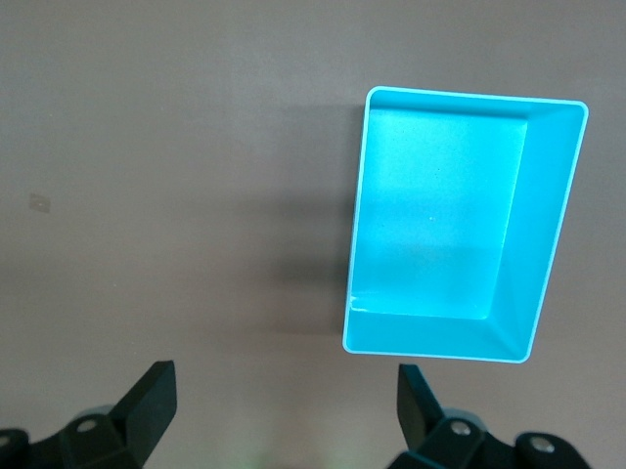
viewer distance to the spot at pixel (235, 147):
0.520 m
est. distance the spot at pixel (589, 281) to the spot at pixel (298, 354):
0.455 m
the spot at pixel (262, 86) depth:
0.500 m
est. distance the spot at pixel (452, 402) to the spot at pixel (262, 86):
0.568 m
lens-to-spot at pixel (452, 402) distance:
0.616 m
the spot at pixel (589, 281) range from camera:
0.563 m
